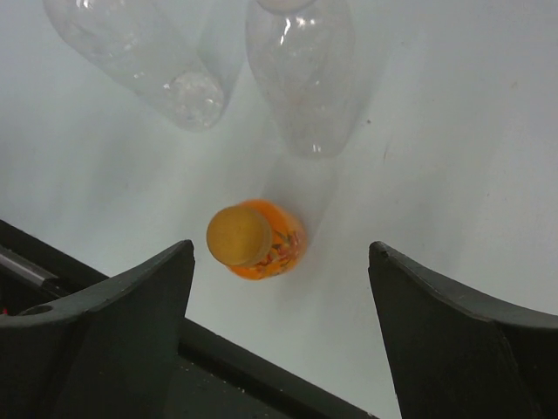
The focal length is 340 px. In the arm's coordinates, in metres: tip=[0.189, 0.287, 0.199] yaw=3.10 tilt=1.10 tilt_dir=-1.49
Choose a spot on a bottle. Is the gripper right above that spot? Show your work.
Bottle: pixel (125, 37)
Where the gripper would land: (326, 265)
Gap right in the picture ~ -0.110 m
Gap up in the picture ~ 0.143 m
Picture right, in the arm's axes = (cos(yaw), sin(yaw)) = (cos(3.10), sin(3.10)) = (-0.999, 0.042)
Picture up, in the arm's axes = (-sin(yaw), cos(yaw)) = (-0.042, -0.999)
Move = gap right * picture right + gap up * picture up = -0.110 * (-0.999, 0.042) + 0.143 * (-0.042, -0.999) = (0.104, -0.147) m
Target = tip + move = (0.189, 0.287) + (0.104, -0.147) = (0.293, 0.140) m
Length of the move = sqrt(0.104**2 + (-0.147)**2) = 0.180 m
Lined up (within 0.02 m)? 0.180 >= 0.02, so no
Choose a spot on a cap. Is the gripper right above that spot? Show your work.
Cap: pixel (239, 237)
Where the gripper would land: (326, 265)
Gap right in the picture ~ -0.042 m
Gap up in the picture ~ 0.013 m
Picture right, in the arm's axes = (cos(yaw), sin(yaw)) = (cos(3.10), sin(3.10)) = (-0.999, 0.042)
Picture up, in the arm's axes = (-sin(yaw), cos(yaw)) = (-0.042, -0.999)
Move = gap right * picture right + gap up * picture up = -0.042 * (-0.999, 0.042) + 0.013 * (-0.042, -0.999) = (0.041, -0.015) m
Target = tip + move = (0.189, 0.287) + (0.041, -0.015) = (0.230, 0.272) m
Length of the move = sqrt(0.041**2 + (-0.015)**2) = 0.044 m
Lined up (within 0.02 m)? 0.044 >= 0.02, so no
